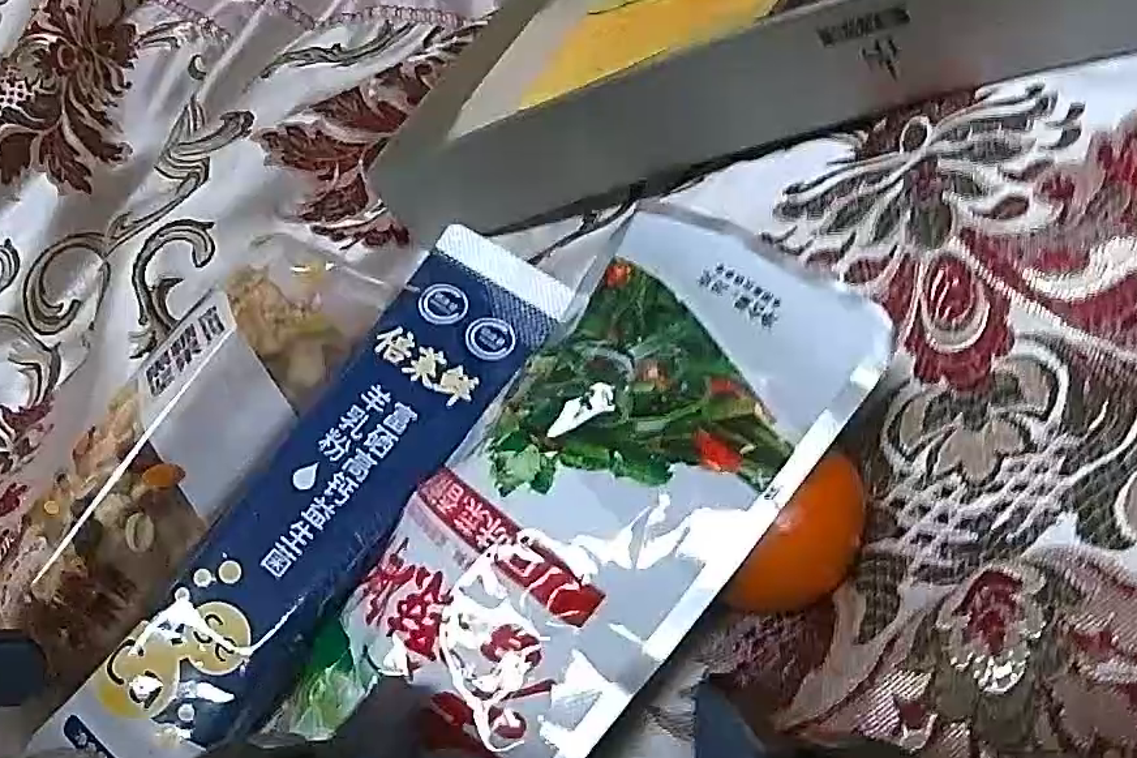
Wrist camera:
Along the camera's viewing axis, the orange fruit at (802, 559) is 6.3 inches out.
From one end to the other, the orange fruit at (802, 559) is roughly 1.1 inches.
